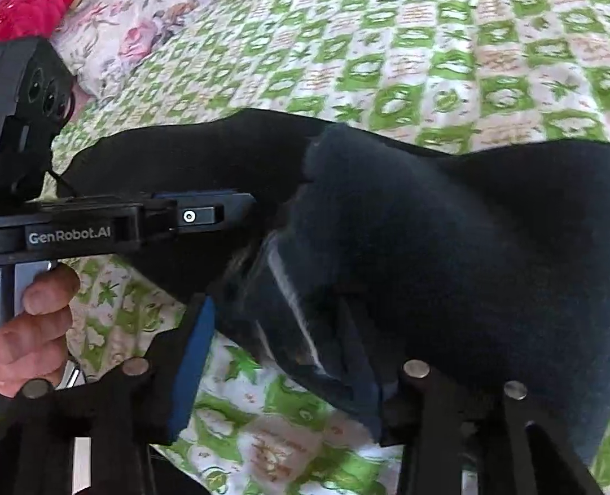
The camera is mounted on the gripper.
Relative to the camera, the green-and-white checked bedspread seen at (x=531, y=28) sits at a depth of 0.19 m.
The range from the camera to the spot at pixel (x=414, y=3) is 0.28 m.
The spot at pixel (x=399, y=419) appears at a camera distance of 0.07 m.
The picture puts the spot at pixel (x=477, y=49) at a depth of 0.22 m.
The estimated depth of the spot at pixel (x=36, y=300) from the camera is 0.13 m.
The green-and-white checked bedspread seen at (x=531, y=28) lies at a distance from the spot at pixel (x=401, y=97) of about 0.14 m.
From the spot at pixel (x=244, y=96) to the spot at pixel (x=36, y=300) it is 0.27 m.
